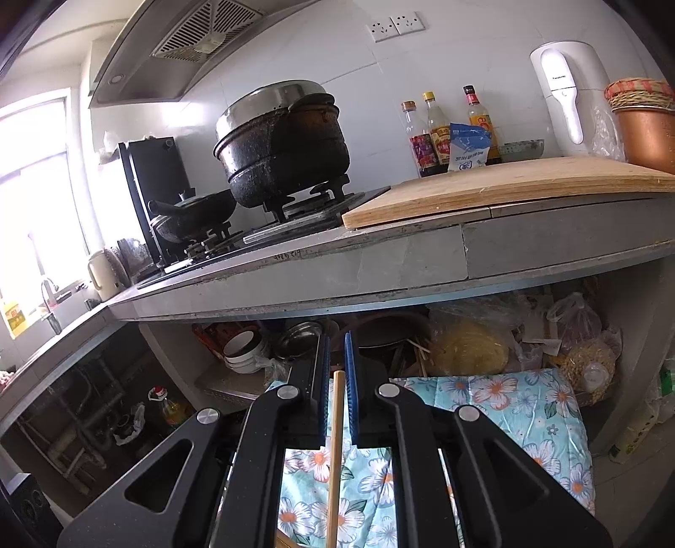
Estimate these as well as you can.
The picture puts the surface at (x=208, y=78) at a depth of 78.8 cm.
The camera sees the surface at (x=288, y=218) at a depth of 51.4 cm.
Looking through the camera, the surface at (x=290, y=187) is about 44.9 cm away.
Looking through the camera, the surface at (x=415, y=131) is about 62.1 cm away.
